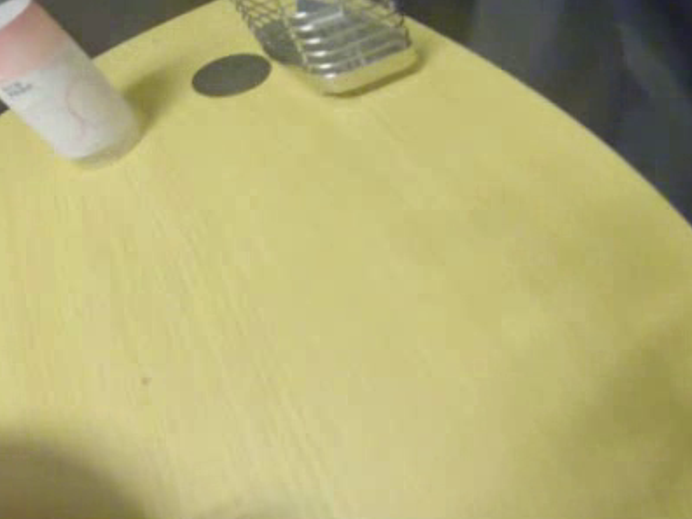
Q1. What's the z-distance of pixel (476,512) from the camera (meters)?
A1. That's 0.181m.

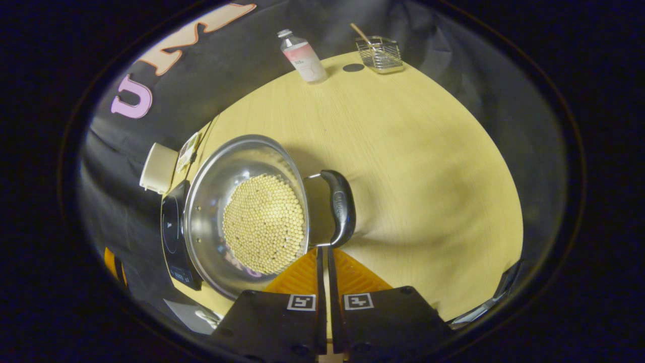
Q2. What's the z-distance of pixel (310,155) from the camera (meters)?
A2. That's 0.257m.

